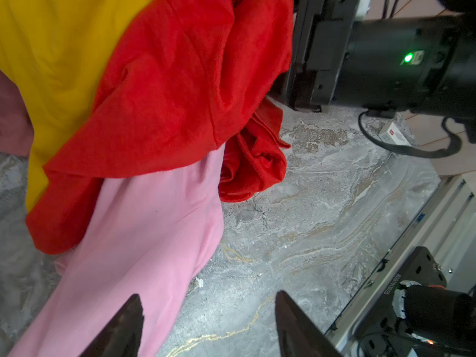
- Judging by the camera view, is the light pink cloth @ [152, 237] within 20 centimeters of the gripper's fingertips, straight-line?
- yep
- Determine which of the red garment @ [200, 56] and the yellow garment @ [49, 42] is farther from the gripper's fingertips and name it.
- the yellow garment
